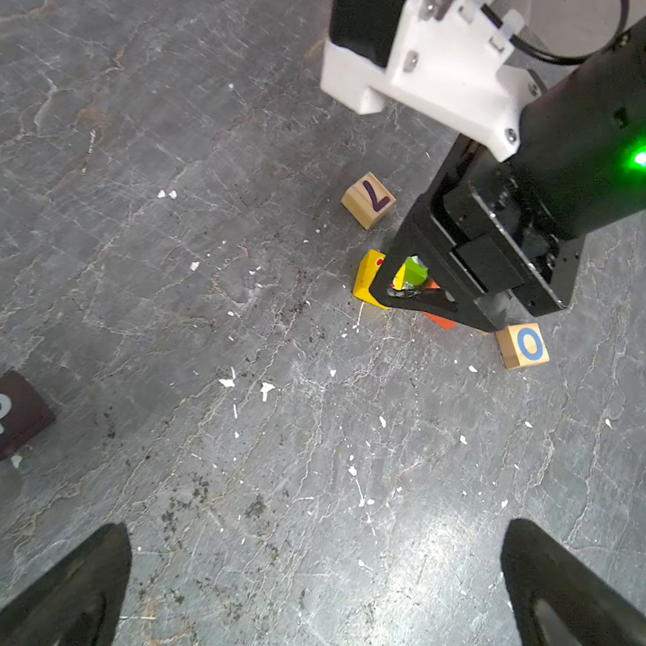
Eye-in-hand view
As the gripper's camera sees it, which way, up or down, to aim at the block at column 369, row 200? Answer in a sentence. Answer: Nudge it up.
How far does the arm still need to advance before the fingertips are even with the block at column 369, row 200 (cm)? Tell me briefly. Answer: The block at column 369, row 200: 24 centimeters.
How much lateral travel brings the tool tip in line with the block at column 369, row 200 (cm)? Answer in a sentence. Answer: That's 4 centimeters to the right.
